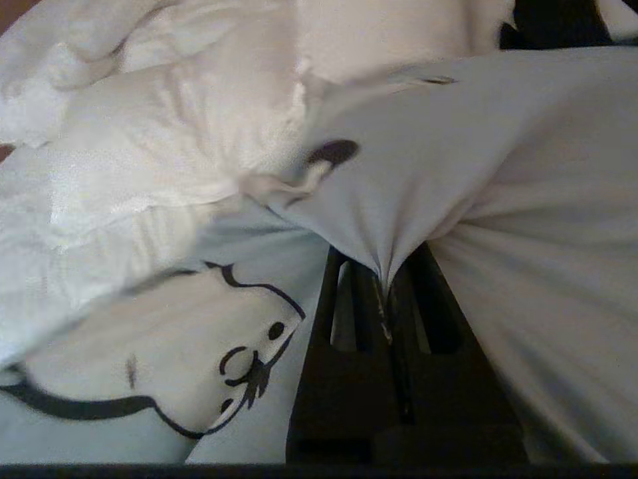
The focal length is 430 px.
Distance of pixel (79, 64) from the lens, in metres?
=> about 1.208 metres
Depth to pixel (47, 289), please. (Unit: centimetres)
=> about 102.1 centimetres
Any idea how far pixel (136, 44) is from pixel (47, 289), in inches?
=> about 28.6 inches
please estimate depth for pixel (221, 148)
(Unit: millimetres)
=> about 891 millimetres
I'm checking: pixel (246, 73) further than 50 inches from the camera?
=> no
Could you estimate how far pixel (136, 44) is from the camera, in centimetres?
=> about 127.8 centimetres
